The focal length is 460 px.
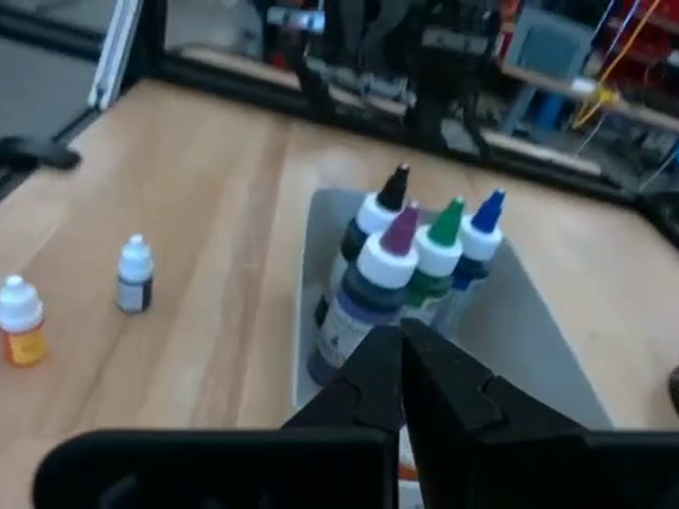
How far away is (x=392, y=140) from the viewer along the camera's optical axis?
60.4cm

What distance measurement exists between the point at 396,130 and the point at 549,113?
3348 millimetres

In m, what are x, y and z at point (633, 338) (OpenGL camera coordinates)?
(0.262, -0.075, -0.398)

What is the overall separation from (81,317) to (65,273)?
0.039m

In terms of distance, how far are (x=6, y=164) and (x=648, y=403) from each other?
517mm

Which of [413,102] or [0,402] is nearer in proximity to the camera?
[0,402]

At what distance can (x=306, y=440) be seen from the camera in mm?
36

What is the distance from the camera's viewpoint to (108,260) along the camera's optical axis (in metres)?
0.300

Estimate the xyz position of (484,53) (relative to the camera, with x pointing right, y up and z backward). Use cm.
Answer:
(11.0, 15.3, -34.4)

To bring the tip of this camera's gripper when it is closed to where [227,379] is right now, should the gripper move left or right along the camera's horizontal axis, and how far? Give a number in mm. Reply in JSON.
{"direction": "left", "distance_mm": 76}

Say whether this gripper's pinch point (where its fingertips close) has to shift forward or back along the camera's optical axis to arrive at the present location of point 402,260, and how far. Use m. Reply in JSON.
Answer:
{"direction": "forward", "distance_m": 0.108}

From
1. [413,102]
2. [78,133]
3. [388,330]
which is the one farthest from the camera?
[413,102]

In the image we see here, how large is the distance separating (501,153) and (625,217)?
0.657ft

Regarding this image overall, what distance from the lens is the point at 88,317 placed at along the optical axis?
0.858 ft

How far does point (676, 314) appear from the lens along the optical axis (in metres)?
0.457

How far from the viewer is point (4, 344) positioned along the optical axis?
222mm

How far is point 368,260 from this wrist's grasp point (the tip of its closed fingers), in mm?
111

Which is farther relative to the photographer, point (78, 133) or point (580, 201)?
point (580, 201)

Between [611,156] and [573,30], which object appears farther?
[611,156]

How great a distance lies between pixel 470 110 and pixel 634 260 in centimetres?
27.5

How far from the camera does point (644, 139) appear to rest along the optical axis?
3.902m

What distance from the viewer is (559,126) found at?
3411 mm

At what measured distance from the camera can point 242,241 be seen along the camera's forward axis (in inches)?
14.01

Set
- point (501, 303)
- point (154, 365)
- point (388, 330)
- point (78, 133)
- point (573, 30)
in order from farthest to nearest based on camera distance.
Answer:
point (573, 30)
point (78, 133)
point (501, 303)
point (154, 365)
point (388, 330)

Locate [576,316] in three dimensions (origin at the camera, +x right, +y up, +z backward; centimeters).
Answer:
(21.2, -5.5, -40.2)

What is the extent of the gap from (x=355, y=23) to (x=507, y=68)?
6.406 ft

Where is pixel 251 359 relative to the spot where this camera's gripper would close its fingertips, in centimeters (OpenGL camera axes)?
(-6.5, -4.2, -16.0)
